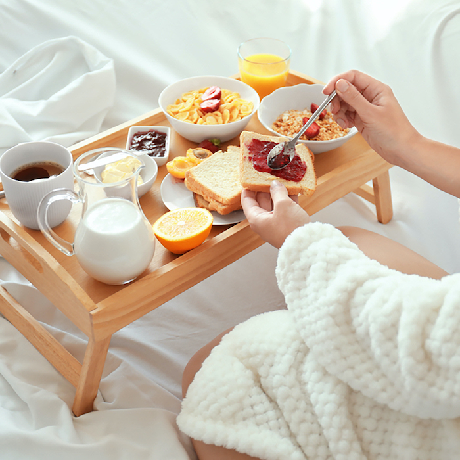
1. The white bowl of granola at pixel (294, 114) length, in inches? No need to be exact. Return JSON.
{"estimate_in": 6}
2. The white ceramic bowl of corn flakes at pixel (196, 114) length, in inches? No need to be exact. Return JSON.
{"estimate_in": 6}
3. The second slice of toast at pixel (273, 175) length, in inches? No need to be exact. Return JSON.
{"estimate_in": 4}
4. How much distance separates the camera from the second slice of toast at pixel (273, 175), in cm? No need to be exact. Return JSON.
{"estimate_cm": 94}
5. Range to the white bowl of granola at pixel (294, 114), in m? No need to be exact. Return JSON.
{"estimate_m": 1.08}
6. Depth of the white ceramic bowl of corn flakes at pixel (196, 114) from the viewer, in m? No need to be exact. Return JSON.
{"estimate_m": 1.05}
